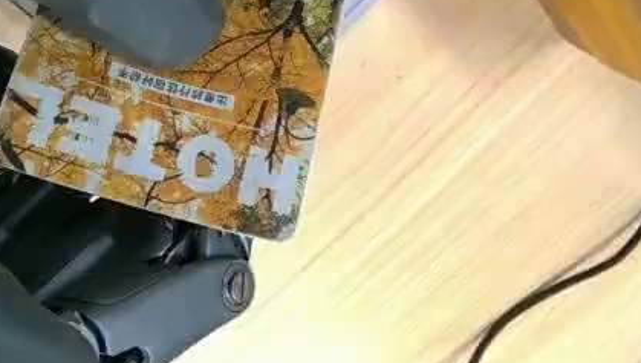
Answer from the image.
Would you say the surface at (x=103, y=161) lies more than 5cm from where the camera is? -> Yes
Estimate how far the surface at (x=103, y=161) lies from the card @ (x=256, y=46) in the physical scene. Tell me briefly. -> ~3.5cm
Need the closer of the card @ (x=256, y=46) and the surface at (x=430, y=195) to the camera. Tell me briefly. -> Closer: the card @ (x=256, y=46)
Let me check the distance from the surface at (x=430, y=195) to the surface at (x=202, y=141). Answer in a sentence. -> They're about 20.3cm apart.
